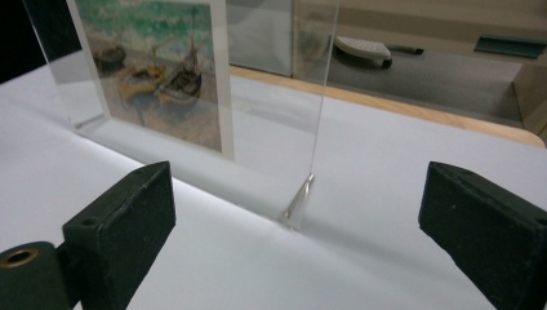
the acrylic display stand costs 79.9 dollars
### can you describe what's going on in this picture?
a clear upright panel with a picture of boats on it stands on a white surface, with a shiny metal piece at its lower corner. two dark gripper fingers come in from the left and right edges. behind it there's a wooden table edge and some beige furniture.

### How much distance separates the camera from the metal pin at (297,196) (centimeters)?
Approx. 25.2 cm.

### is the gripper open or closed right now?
it's open

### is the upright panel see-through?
yes, it's clear

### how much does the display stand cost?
79.9 dollars

